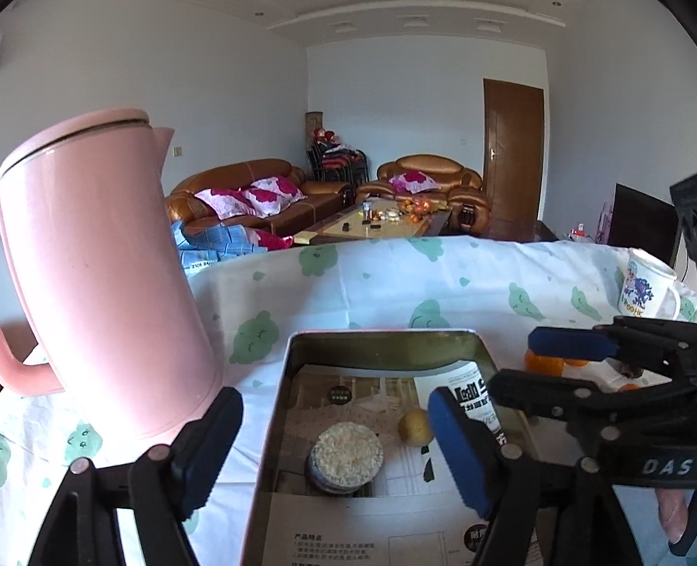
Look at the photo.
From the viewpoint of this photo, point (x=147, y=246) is 0.15 m away.
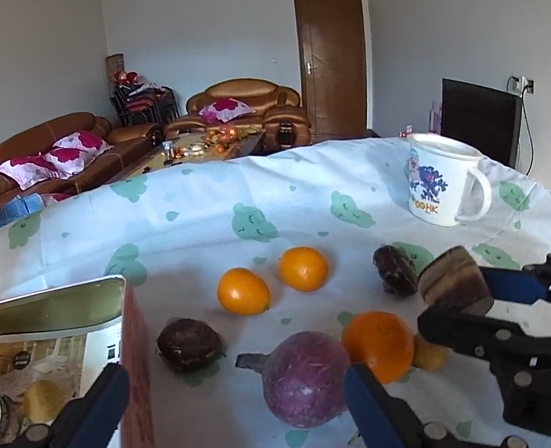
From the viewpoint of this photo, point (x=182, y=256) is 0.29 m away.
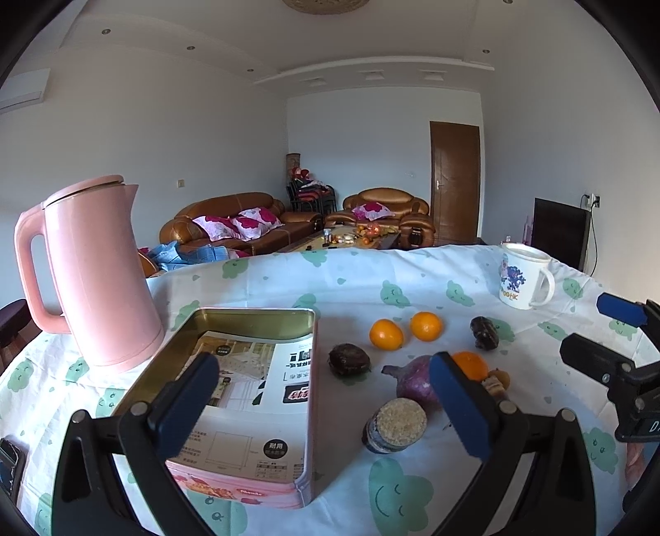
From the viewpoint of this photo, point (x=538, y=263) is 0.29 m away.
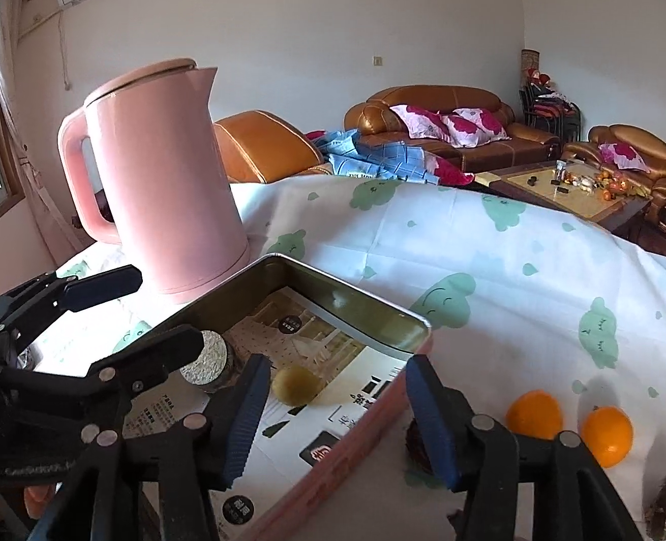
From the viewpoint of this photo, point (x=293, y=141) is 1.17 m away.
